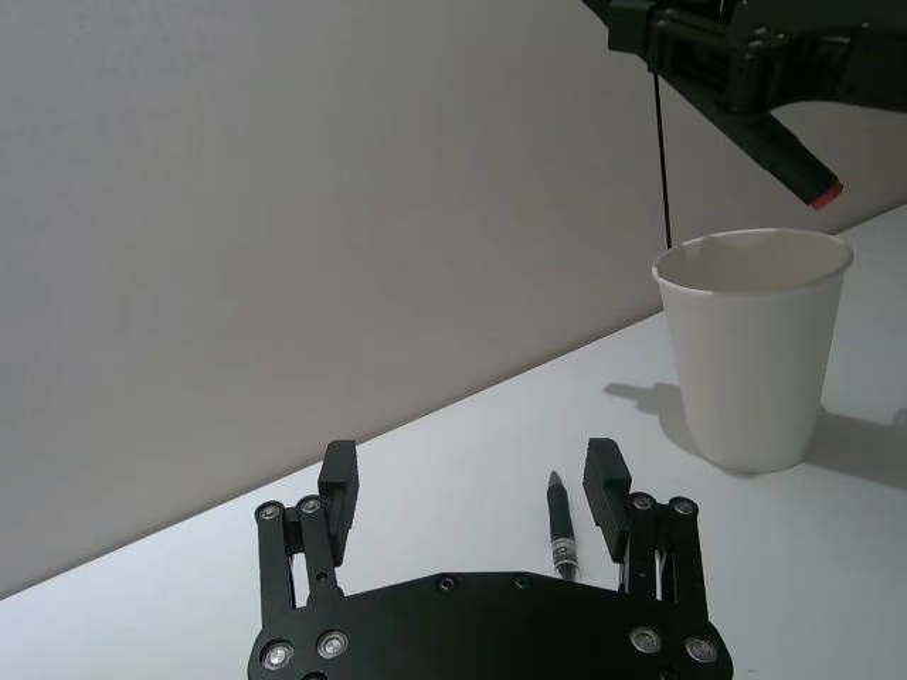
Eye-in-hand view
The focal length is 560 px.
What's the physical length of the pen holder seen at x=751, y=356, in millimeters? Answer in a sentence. The overall length of the pen holder seen at x=751, y=356 works out to 134 mm.
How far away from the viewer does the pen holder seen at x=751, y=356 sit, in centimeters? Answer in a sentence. The pen holder seen at x=751, y=356 sits 27.0 cm from the camera.
